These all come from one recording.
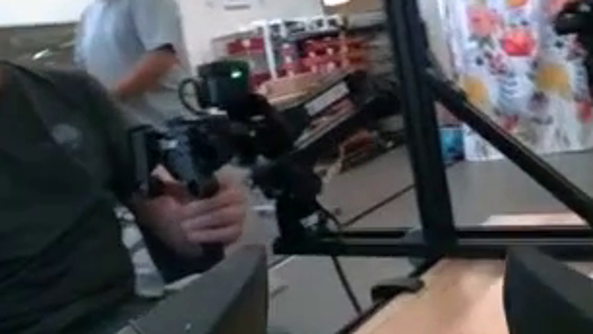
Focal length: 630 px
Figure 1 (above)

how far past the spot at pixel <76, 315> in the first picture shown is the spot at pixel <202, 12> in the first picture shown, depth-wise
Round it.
381 cm.

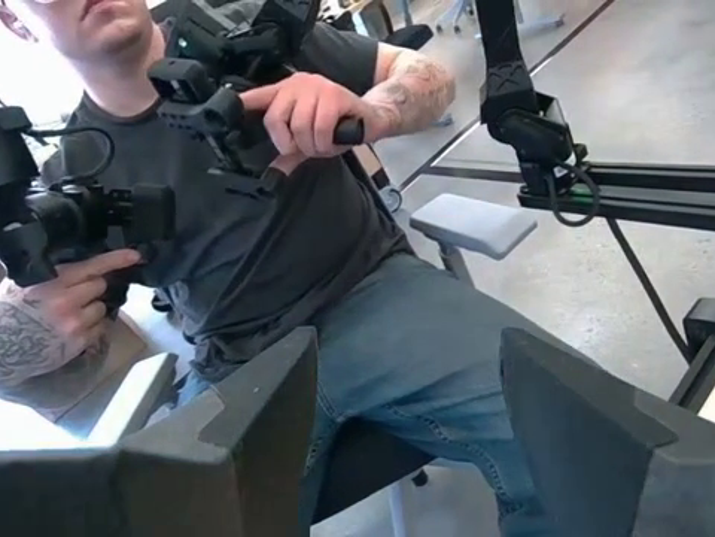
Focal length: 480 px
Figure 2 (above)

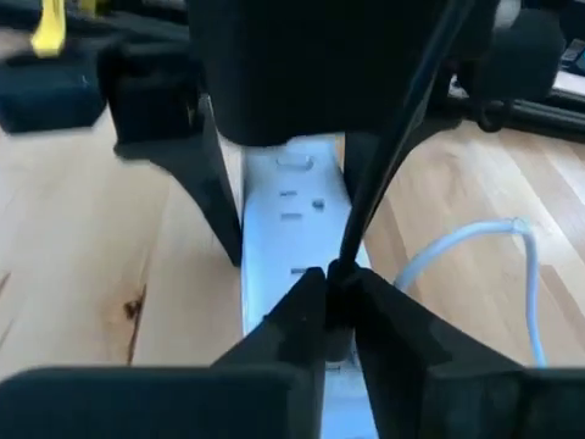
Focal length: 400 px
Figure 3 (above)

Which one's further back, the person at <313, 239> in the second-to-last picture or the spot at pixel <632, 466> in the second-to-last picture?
The person at <313, 239> in the second-to-last picture.

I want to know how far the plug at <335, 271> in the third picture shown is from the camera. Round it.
11 cm.

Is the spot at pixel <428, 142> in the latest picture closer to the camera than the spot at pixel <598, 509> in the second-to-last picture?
No.

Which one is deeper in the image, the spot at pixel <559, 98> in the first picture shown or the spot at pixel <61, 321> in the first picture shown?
The spot at pixel <559, 98> in the first picture shown.

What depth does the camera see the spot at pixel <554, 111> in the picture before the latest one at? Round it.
53 cm.

